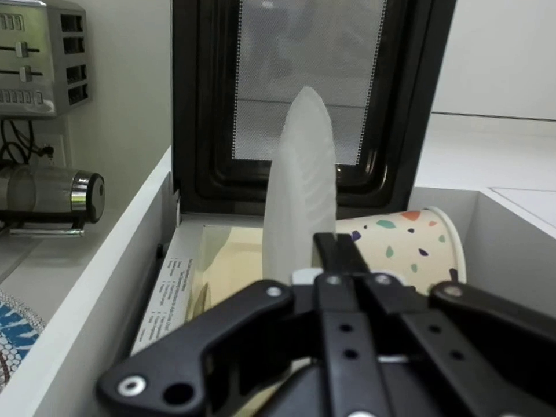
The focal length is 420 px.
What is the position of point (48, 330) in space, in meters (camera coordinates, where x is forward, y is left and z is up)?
(0.215, 0.120, -0.064)

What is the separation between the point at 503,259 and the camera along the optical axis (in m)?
0.50

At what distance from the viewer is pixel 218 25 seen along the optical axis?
399 millimetres

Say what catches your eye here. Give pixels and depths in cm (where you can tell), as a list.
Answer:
- white plate [300,174]: 19.4 cm
- paper cup [408,246]
- microwave [231,249]: 48.8 cm

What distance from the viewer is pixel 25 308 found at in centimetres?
69.5

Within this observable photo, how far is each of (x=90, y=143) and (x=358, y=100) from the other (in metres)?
0.98

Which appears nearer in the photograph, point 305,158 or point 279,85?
point 305,158

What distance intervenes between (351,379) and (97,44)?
48.71 inches

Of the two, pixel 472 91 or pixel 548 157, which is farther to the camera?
pixel 472 91

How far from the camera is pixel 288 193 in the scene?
19.5 centimetres

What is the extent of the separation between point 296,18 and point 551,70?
2.524 ft

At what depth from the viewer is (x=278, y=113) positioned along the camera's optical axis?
1.467 ft

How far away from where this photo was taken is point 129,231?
333 mm

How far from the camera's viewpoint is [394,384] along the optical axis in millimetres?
89

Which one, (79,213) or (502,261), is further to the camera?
(79,213)

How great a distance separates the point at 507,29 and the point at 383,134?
63.5 cm

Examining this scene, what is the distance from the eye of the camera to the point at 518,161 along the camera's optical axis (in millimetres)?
699

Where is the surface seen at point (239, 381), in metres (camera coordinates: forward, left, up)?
(0.111, 0.010, -0.046)
